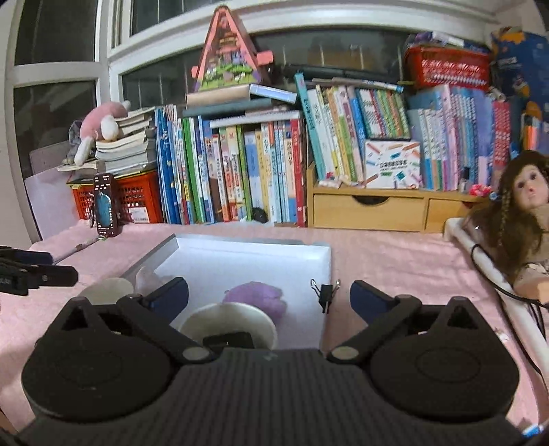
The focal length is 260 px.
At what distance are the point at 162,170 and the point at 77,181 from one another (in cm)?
34.3

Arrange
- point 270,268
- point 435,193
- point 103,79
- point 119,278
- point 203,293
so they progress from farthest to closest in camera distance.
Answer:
1. point 103,79
2. point 435,193
3. point 270,268
4. point 203,293
5. point 119,278

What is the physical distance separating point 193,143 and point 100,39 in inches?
26.86

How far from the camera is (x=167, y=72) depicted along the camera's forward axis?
76.4cm

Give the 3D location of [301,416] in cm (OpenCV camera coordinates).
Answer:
(0.5, 3.5, 3.6)

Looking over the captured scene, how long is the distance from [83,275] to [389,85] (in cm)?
71.5

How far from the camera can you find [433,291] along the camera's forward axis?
29.5 cm

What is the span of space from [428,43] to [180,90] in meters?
0.779

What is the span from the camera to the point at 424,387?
38 millimetres

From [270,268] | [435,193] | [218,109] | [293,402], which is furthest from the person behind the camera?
[218,109]

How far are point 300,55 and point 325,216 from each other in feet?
1.628

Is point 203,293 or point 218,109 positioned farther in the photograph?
point 218,109

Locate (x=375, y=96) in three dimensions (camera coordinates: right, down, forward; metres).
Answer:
(0.217, -0.257, 0.462)

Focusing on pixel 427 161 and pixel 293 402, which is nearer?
pixel 293 402

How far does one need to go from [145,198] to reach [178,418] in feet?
2.043

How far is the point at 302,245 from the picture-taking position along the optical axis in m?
0.411

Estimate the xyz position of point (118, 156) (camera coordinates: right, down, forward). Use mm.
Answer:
(-383, -155, 543)

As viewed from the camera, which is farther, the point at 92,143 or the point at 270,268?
the point at 92,143

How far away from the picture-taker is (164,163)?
0.556m

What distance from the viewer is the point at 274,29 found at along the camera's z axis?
550 millimetres

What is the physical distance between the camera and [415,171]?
44.1cm

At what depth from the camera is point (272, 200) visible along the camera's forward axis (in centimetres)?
57.6

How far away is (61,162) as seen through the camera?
1.963 feet
